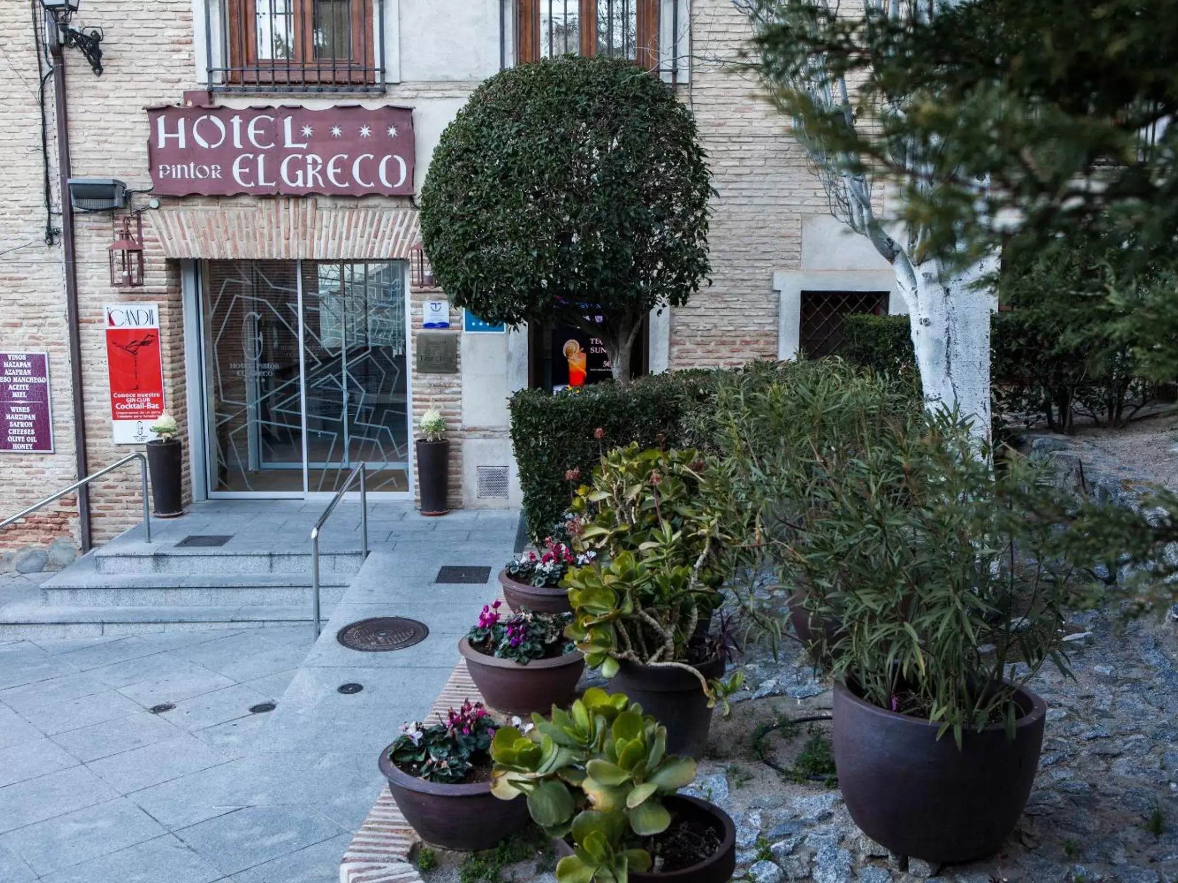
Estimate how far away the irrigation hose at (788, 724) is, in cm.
459.8
